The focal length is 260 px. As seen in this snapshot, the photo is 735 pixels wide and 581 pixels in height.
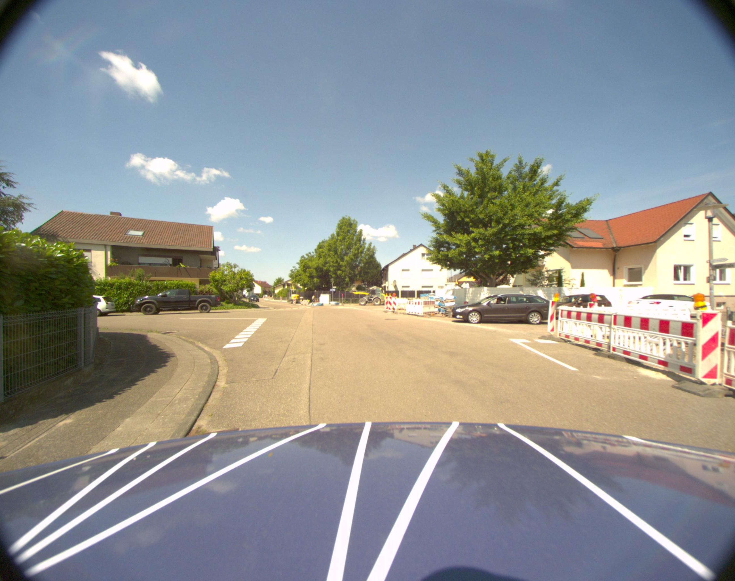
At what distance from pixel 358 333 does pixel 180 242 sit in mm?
29044

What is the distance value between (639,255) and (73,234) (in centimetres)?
4943

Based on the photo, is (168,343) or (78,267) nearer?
(78,267)

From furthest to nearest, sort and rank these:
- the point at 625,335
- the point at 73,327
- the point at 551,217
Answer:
the point at 551,217 → the point at 625,335 → the point at 73,327

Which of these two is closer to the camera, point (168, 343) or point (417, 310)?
point (168, 343)

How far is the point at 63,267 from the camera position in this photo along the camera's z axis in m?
4.43

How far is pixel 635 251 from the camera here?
19593 millimetres

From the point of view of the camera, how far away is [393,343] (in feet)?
26.4

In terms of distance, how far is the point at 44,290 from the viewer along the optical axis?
397cm

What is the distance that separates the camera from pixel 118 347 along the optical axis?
26.4 feet

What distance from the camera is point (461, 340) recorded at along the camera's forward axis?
8.80 metres

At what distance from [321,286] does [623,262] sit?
3864cm

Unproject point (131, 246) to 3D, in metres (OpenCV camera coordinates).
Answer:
(-24.23, -4.74, 26.35)

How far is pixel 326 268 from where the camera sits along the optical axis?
4349 cm

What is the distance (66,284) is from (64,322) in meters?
0.70

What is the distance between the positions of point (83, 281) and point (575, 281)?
1065 inches

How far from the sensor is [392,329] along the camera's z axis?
11.1m

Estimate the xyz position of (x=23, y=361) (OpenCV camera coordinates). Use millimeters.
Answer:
(-4778, 942, 3569)

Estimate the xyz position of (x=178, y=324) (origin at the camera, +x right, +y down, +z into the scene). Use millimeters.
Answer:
(-10427, 1700, 14101)

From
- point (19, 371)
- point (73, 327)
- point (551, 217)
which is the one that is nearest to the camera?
point (19, 371)

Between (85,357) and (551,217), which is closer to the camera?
(85,357)

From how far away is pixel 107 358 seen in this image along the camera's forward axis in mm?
6525

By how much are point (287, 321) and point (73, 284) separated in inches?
399
